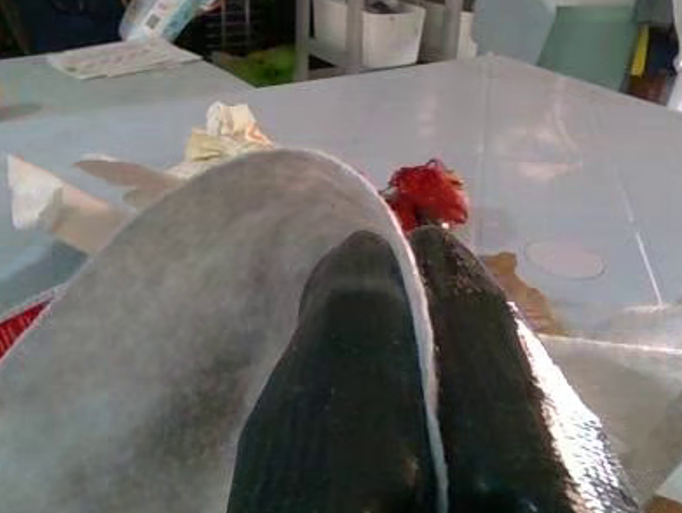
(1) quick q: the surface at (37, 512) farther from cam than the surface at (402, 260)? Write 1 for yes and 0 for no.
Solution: 1
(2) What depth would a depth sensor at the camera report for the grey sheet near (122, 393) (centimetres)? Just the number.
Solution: 15
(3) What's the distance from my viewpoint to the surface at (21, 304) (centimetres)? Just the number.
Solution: 36
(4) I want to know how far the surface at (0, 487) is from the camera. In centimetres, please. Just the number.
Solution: 15
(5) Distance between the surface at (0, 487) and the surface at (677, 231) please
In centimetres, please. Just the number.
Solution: 48
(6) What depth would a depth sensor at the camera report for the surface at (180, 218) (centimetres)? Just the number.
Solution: 13
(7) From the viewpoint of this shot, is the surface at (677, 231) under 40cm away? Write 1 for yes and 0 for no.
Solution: 0
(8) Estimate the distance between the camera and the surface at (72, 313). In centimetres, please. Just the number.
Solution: 14
